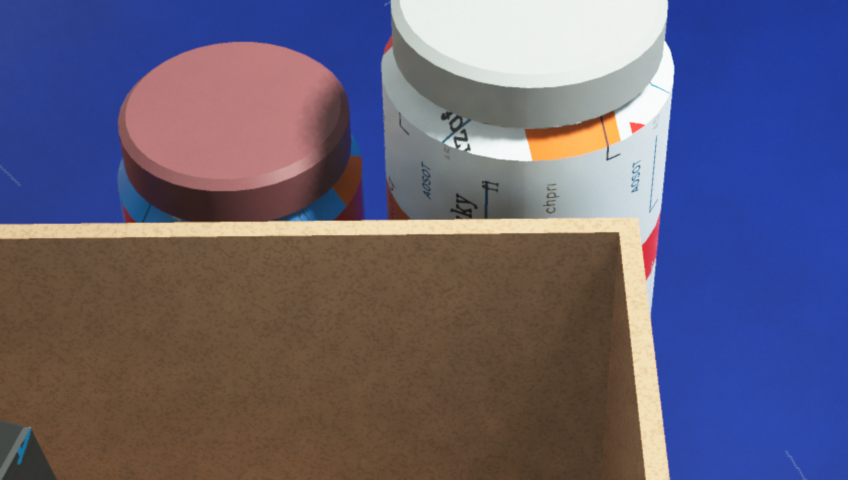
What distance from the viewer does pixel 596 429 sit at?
0.44m

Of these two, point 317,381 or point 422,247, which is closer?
point 422,247

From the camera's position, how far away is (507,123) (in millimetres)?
403

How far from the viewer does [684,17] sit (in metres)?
0.65

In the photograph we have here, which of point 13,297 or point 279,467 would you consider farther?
point 279,467

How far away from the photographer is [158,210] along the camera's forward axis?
453 millimetres

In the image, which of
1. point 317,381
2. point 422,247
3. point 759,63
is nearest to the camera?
point 422,247

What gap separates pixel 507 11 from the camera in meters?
0.41

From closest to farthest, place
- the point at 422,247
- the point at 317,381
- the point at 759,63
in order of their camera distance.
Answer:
1. the point at 422,247
2. the point at 317,381
3. the point at 759,63

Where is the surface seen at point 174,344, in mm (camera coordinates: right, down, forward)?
(-56, 24, 423)

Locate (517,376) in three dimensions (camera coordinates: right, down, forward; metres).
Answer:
(0.021, 0.031, 0.430)

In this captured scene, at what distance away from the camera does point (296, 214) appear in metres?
0.45

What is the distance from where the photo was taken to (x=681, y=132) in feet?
1.99

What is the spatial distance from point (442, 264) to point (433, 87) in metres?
0.04

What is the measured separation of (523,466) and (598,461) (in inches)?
0.71

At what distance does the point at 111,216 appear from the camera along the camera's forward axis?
22.94 inches

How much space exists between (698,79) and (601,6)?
0.725 ft

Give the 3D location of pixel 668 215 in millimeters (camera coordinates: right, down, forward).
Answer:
(75, -8, 579)

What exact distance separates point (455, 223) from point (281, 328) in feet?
0.16

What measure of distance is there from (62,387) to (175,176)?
5.5 cm

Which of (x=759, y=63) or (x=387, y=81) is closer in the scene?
(x=387, y=81)

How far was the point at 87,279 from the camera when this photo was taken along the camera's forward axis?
0.41m

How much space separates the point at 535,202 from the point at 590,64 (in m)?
0.04
